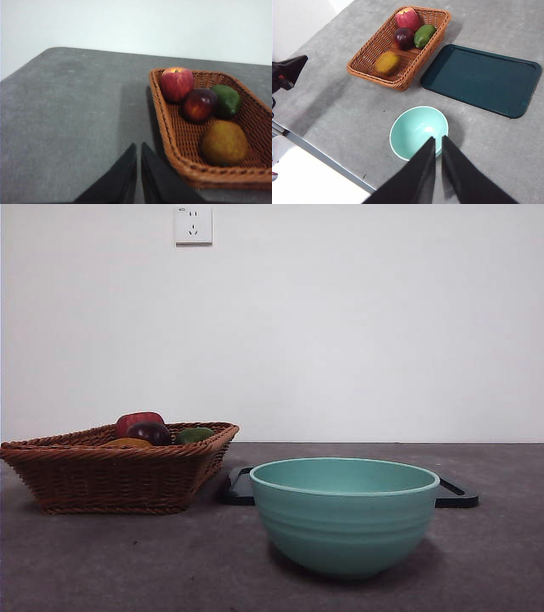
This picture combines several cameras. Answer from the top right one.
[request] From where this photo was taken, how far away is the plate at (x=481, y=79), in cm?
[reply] 55.5 cm
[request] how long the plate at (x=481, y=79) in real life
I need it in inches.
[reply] 10.6 in
